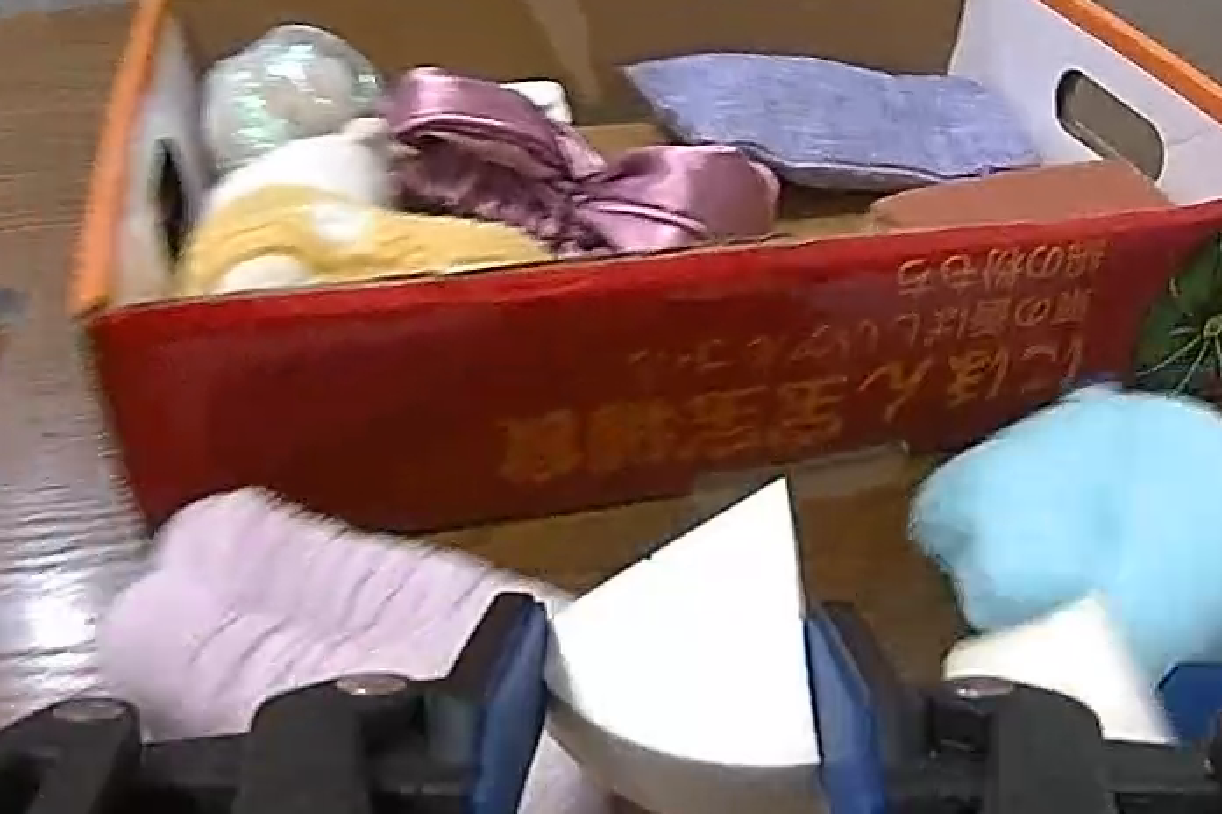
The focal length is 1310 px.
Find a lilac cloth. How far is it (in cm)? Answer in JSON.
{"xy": [830, 121], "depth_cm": 44.3}
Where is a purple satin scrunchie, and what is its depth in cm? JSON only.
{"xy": [584, 174], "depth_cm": 39.4}
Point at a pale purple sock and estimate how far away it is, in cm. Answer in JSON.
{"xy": [286, 630], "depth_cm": 22.2}
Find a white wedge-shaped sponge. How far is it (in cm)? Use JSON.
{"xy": [689, 683], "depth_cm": 14.1}
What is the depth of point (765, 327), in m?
0.296
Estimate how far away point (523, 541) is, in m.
0.303
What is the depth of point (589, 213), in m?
0.373
